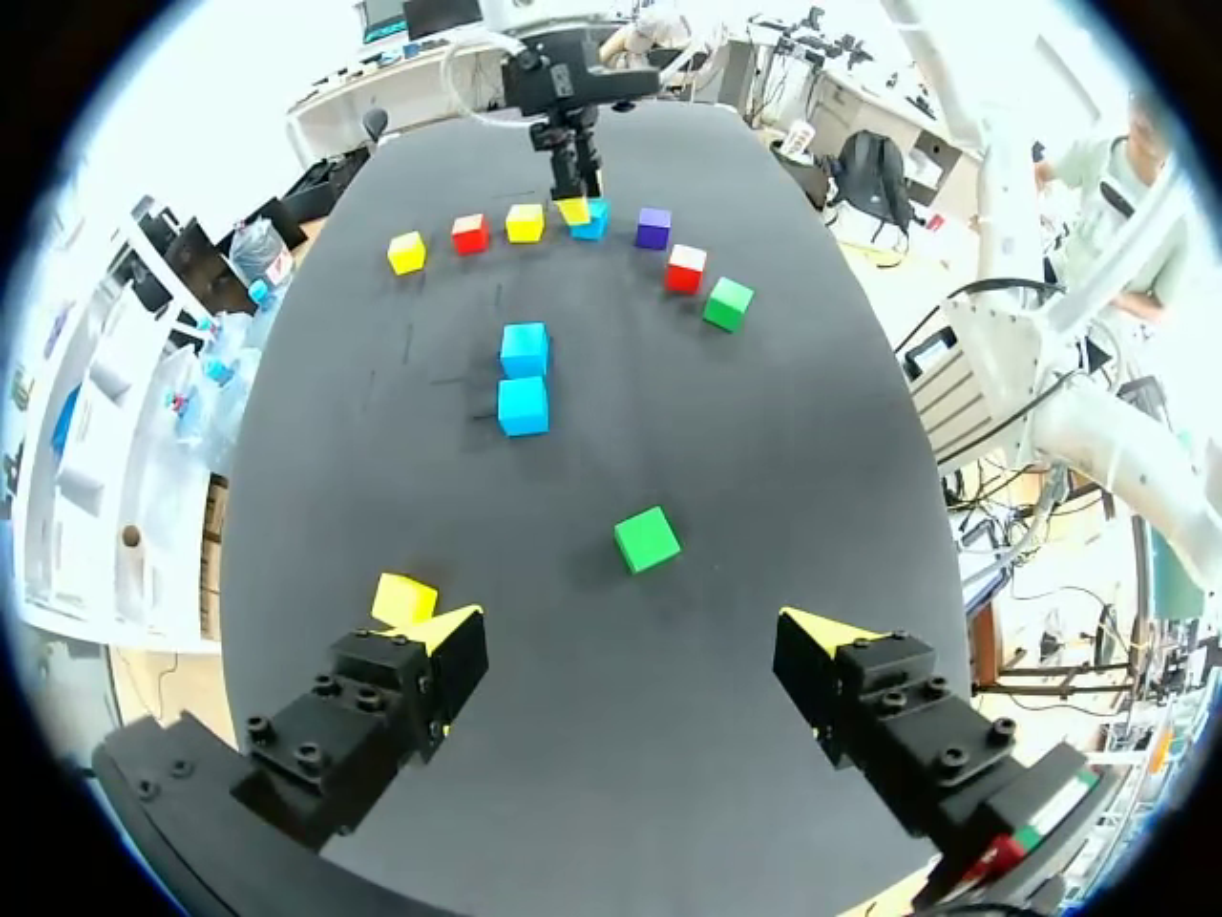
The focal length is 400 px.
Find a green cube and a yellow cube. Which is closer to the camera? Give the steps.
Green cube: at (644, 541), depth ≈ 23.1 cm
Yellow cube: at (405, 598), depth ≈ 20.9 cm
Comparison: 20.9 < 23.1
Closer: yellow cube
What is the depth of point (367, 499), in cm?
25.8
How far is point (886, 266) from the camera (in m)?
1.46
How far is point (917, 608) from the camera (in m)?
0.25
